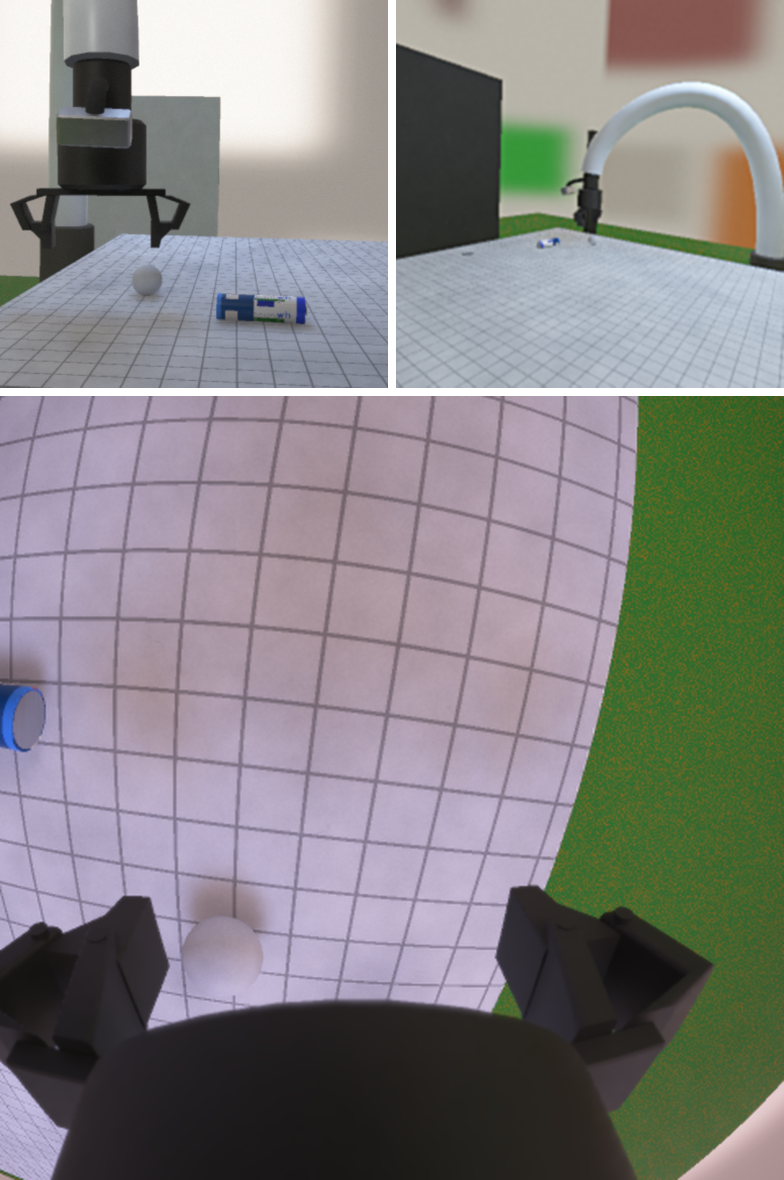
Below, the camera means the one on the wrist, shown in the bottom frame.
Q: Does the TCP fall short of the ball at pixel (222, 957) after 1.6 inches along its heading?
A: Nope
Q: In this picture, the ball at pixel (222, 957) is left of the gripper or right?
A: Left
